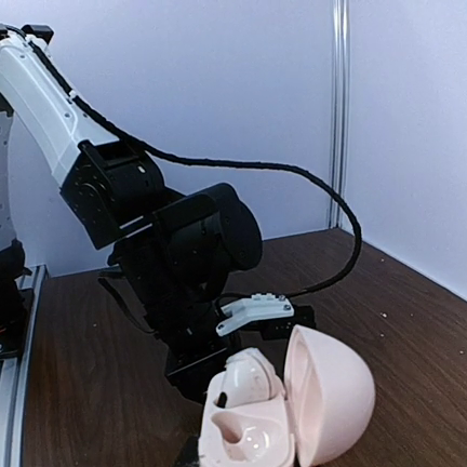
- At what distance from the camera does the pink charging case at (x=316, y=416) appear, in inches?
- In camera coordinates, the pink charging case at (x=316, y=416) has a depth of 2.7 inches.
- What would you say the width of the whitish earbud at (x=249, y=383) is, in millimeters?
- The whitish earbud at (x=249, y=383) is roughly 13 millimeters across.
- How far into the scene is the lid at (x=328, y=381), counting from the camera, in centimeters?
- The distance between the lens and the lid at (x=328, y=381) is 7.0 centimeters.
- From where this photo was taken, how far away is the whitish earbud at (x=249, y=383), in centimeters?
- Relative to the camera, the whitish earbud at (x=249, y=383) sits at a depth of 8.6 centimeters.
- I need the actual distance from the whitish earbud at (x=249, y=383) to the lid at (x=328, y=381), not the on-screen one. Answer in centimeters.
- The estimated distance from the lid at (x=328, y=381) to the whitish earbud at (x=249, y=383) is 2.3 centimeters.
